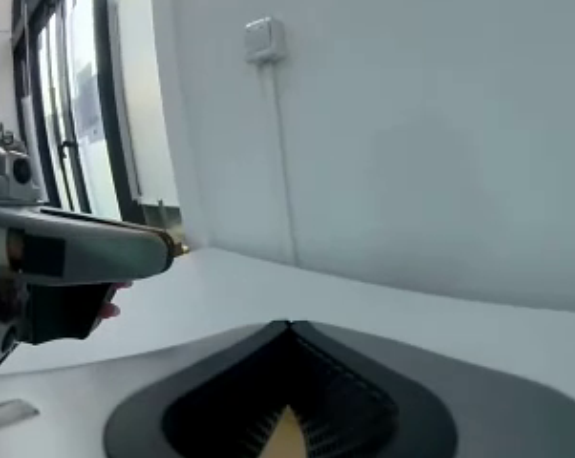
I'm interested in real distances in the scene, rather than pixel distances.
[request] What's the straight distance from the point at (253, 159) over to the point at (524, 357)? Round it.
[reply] about 61cm
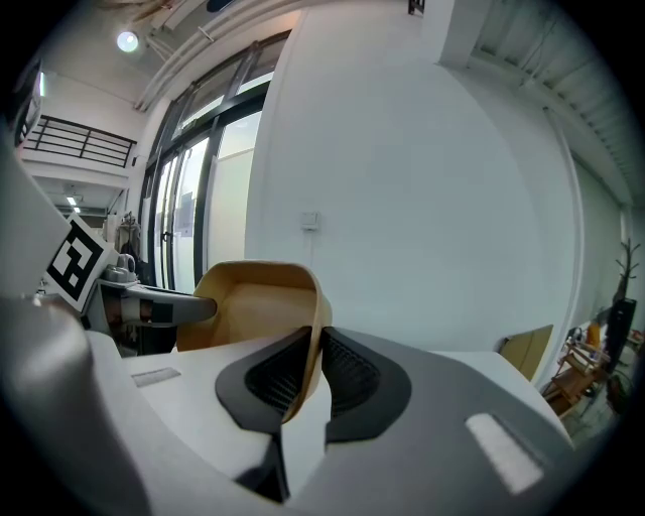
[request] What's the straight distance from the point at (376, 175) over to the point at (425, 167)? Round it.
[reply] about 22cm
